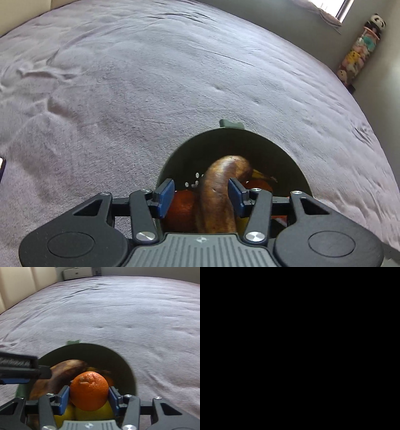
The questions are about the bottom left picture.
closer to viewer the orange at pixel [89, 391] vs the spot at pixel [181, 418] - the spot at pixel [181, 418]
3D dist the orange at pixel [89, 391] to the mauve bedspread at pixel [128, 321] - 0.401 meters
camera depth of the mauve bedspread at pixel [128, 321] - 0.482 meters
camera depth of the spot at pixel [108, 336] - 0.418 meters
